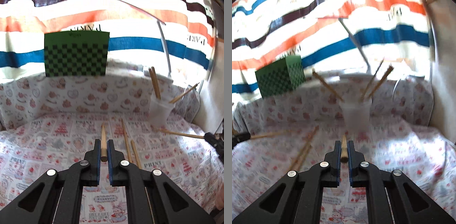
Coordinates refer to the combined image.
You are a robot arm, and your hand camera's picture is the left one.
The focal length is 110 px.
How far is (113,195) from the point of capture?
6.24 inches

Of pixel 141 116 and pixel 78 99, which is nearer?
pixel 78 99

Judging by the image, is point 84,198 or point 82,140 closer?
point 84,198

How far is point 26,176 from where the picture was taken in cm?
14.2

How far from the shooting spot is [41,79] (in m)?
0.265

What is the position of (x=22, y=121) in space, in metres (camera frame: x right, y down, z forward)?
(-0.368, 0.039, 0.323)

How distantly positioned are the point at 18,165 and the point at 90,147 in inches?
8.03

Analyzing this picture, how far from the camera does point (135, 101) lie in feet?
1.288

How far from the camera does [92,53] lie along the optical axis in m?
0.242

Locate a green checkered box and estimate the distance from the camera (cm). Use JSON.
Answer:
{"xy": [76, 54], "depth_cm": 23.4}

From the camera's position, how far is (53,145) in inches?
9.26

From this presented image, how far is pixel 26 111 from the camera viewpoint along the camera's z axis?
0.305 m

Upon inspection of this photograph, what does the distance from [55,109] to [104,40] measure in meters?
0.278

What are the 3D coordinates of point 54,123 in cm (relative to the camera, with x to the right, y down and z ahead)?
(-18.3, 3.7, 30.1)

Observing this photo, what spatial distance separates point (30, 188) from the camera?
3.6 centimetres

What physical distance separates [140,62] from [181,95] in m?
0.229

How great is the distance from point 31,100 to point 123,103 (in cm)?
33.8

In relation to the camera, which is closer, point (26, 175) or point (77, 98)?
point (26, 175)
